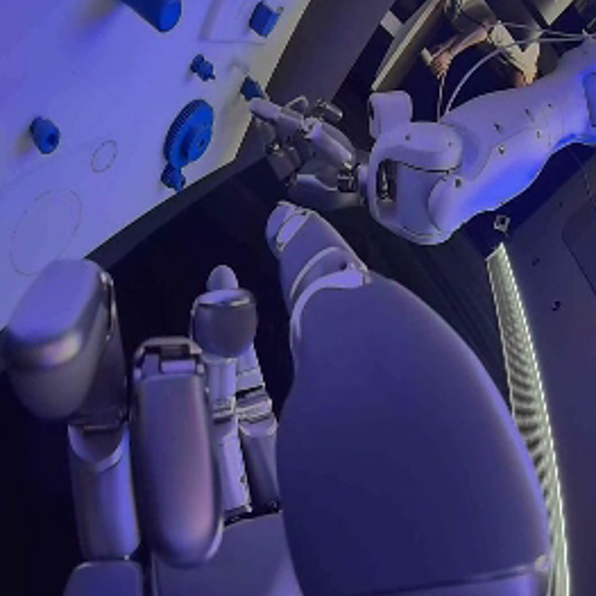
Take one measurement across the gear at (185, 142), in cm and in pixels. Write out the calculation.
Physical size ~ 7.5 cm
Edges: (165, 184), (206, 102)
Size in the image = sqrt((206 - 165)**2 + (184 - 102)**2) = 92 px
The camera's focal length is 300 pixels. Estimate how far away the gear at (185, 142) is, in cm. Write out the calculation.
Distance = focal length * physical size / size in the image = 300 * 7.5 / 92 = 24.5 cm
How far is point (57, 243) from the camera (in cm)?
18.7
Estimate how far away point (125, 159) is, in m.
0.208
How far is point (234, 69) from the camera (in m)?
0.261
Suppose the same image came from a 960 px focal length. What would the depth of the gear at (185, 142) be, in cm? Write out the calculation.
Distance = focal length * physical size / size in the image = 960 * 7.5 / 92 = 78.3 cm
